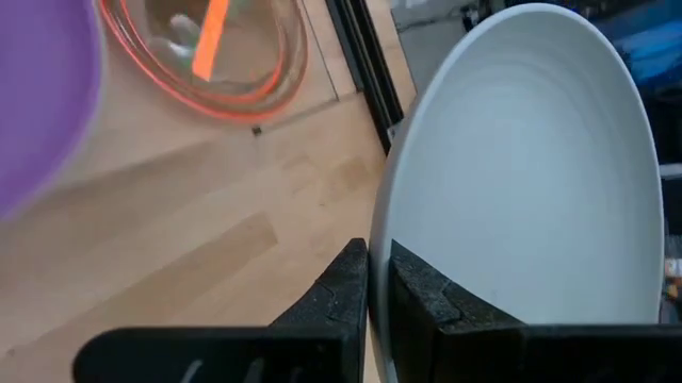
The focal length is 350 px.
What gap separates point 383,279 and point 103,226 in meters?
0.319

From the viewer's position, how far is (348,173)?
1.820 feet

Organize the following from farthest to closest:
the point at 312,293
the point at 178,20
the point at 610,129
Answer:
the point at 178,20 > the point at 610,129 > the point at 312,293

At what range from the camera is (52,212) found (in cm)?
28.7

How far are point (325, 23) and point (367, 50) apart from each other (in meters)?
0.087

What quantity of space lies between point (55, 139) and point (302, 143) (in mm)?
351

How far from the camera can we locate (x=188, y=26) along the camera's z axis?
23.2 cm

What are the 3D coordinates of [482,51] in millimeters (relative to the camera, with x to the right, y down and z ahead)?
(52, -54, 129)

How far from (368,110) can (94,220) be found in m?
0.437

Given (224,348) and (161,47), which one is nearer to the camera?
(224,348)

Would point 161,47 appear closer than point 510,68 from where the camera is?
No

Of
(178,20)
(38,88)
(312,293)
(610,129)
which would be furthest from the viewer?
(178,20)

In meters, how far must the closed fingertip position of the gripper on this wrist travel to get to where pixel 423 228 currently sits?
0.029

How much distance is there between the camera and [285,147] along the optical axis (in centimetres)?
46.9

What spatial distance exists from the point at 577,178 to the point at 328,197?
36.7 cm

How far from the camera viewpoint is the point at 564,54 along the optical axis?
15.1 cm

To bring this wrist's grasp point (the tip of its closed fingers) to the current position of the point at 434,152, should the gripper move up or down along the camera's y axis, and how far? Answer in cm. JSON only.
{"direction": "up", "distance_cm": 3.5}

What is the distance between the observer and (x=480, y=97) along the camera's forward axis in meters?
0.139

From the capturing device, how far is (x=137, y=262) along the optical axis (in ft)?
1.076

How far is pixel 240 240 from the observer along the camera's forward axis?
1.335 ft

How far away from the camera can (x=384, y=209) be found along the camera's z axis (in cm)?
9.1

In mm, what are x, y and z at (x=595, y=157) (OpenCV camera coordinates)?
(133, -20, 181)

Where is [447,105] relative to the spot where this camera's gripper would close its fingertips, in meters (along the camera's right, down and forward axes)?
(0.028, -0.052, 0.019)

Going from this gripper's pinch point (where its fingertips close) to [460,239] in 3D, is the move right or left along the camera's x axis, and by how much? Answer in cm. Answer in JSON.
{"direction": "right", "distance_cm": 3.9}

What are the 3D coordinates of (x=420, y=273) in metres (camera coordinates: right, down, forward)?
(0.017, 0.018, 0.078)

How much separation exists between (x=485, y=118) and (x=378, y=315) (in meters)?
0.098

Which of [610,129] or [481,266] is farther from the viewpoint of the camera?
[610,129]
